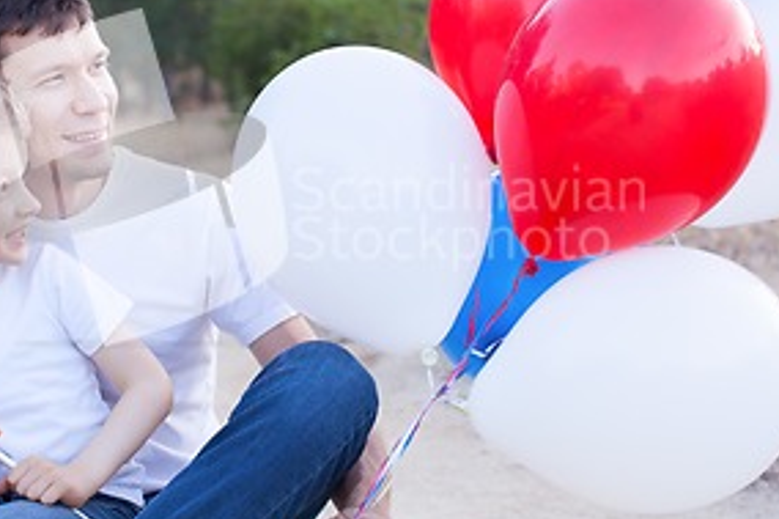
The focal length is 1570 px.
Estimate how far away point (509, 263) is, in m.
2.750
